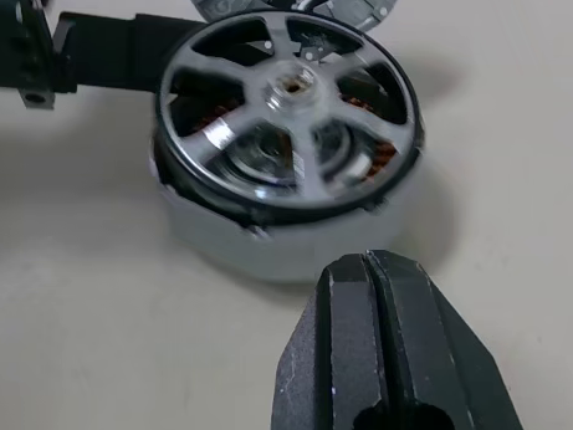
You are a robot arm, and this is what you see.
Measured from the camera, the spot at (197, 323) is 0.157 metres away.
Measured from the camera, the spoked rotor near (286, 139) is 0.144 metres away.
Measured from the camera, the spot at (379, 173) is 0.138 metres away.
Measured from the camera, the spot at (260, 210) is 0.131 metres away.
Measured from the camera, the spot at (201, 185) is 0.132 metres away.
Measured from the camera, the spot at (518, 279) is 0.170 metres away.
